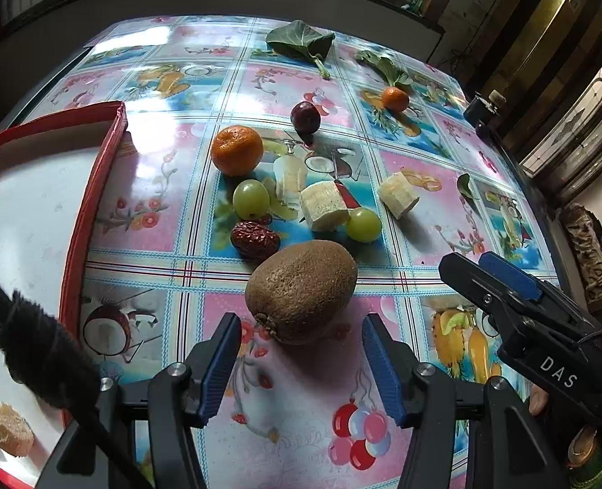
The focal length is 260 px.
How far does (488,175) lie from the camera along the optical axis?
30.4 cm

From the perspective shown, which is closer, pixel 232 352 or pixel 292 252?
pixel 232 352

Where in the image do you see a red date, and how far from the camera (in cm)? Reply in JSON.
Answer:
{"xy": [254, 239], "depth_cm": 14.5}

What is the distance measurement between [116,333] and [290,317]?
100 mm

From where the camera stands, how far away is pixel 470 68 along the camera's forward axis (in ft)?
3.191

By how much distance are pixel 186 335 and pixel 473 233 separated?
0.874ft

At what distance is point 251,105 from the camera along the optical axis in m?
0.232

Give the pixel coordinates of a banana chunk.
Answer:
(10, 430)

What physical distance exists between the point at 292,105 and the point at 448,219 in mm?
194

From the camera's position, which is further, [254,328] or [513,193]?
[513,193]

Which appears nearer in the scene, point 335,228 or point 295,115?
point 335,228

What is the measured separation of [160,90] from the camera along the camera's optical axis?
0.220m

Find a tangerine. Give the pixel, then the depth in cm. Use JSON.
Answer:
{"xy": [237, 151], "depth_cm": 16.0}

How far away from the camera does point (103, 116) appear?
0.162m

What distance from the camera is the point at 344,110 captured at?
26.7cm

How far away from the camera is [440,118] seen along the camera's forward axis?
1.145 feet

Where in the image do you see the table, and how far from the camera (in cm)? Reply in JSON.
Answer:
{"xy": [156, 201], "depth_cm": 15.9}

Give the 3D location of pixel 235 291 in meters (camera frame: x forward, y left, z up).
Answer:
(0.146, 0.038, -0.027)

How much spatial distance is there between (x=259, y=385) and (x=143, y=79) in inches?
13.31

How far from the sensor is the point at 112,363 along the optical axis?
105 millimetres

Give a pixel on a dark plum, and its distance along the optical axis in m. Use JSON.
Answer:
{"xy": [305, 118], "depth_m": 0.209}

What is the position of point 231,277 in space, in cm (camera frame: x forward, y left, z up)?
(14.9, 4.0, -1.9)
